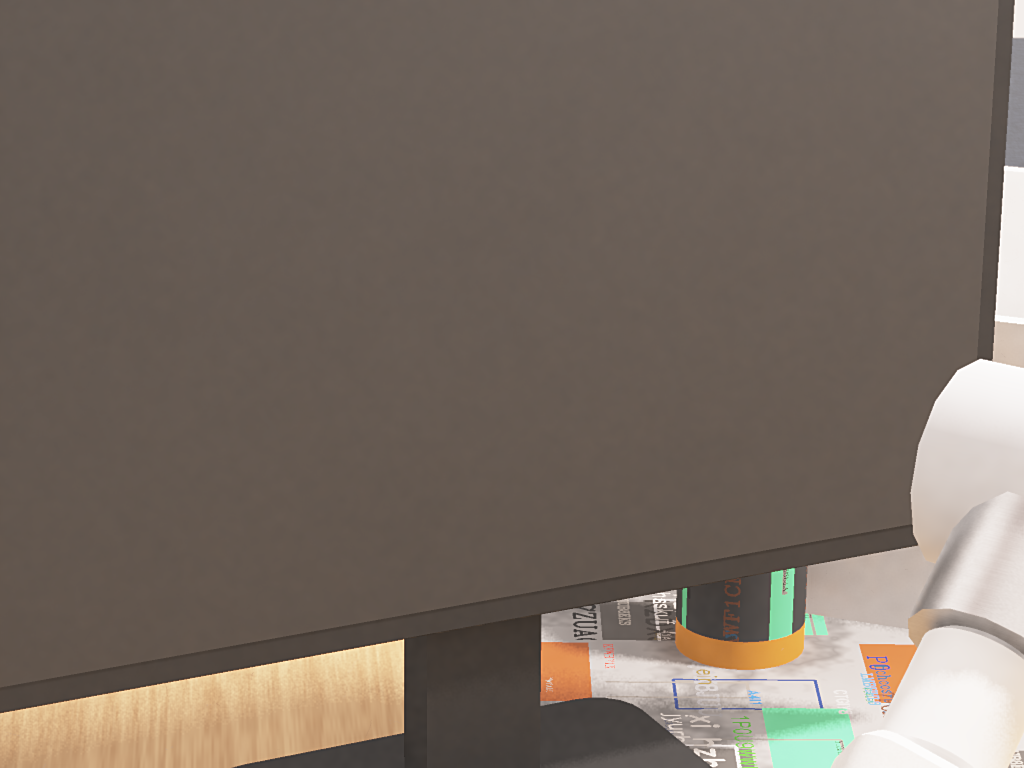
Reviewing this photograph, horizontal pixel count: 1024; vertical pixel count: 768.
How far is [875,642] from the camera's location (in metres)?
1.526

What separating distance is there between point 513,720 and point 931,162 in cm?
30.7

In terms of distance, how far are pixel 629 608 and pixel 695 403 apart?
0.916 feet

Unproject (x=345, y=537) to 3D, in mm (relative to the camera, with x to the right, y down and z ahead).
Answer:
(-69, 64, 1251)

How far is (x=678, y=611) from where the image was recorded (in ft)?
4.953

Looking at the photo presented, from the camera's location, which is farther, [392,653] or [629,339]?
[392,653]

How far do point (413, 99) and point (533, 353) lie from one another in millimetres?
127

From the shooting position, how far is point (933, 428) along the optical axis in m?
1.010

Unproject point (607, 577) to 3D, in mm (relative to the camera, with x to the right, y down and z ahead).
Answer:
(42, 85, 1315)

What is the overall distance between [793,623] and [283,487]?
361 millimetres

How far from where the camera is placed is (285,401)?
4.003ft

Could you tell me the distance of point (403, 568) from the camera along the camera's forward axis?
1.268 metres

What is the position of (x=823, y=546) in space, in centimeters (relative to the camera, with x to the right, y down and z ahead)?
(14.1, 7.4, 136.2)

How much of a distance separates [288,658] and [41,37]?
28.8 centimetres

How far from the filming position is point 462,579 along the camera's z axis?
1282mm

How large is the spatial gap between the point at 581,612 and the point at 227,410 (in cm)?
39.5

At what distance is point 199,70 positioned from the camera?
3.811 feet

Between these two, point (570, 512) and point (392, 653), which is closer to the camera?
point (570, 512)

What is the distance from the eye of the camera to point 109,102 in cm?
114.9

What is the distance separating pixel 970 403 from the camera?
1009 millimetres

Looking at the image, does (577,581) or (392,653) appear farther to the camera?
(392,653)
